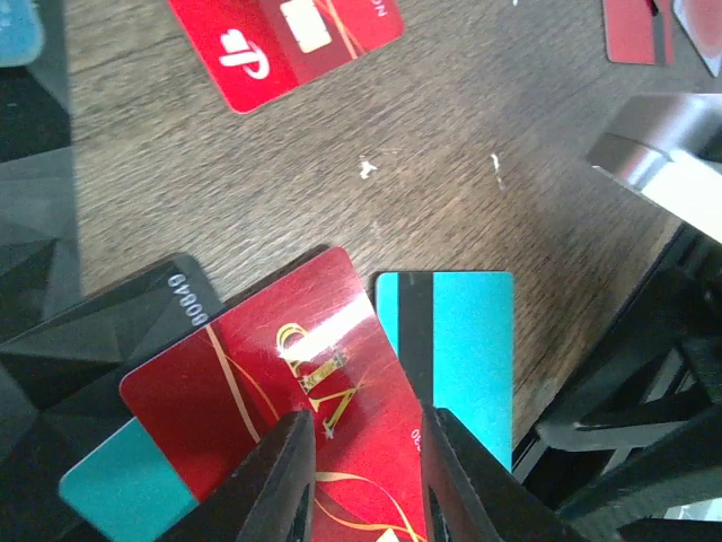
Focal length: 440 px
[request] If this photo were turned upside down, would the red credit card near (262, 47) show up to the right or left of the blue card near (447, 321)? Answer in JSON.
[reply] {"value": "right"}
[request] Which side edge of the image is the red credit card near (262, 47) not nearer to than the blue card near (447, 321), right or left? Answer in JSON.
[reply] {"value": "right"}
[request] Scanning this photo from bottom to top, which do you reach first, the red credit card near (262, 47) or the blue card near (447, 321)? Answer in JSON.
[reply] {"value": "the blue card"}
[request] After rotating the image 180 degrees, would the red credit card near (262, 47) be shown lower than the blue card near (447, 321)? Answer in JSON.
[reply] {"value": "yes"}
